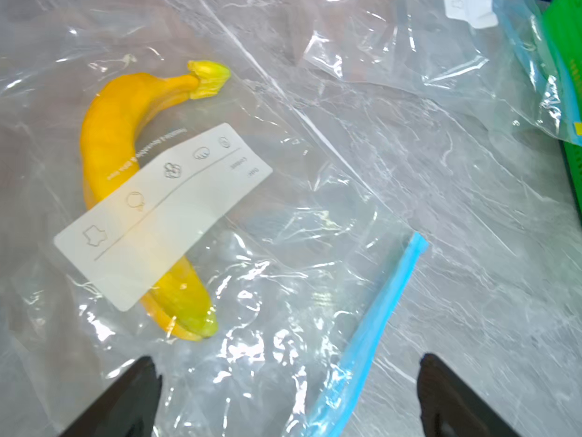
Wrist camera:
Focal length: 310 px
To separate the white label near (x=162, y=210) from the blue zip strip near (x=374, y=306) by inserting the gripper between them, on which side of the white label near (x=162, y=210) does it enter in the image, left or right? right
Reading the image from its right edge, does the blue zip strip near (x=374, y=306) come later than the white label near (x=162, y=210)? no
